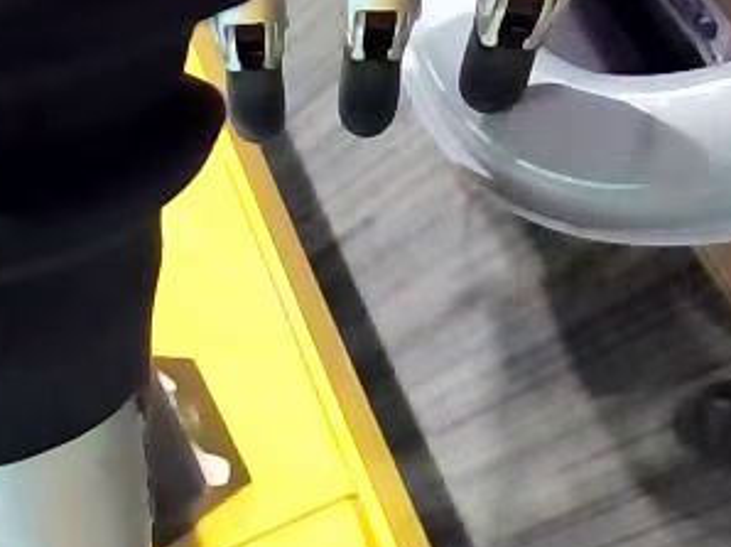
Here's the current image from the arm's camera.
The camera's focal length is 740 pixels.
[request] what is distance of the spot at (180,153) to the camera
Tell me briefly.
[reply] Close to 6.4 centimetres.
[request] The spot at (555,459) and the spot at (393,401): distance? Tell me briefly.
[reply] About 15.5 centimetres, straight-line.
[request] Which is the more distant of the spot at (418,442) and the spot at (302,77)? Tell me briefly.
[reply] It would be the spot at (302,77).
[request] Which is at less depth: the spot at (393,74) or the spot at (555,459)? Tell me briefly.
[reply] It's the spot at (393,74).
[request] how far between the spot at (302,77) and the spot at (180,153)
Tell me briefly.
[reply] Looks like 80.9 centimetres.
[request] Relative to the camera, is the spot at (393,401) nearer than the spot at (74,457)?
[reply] no
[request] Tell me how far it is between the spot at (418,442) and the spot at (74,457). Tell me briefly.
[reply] Estimated: 66.7 centimetres.
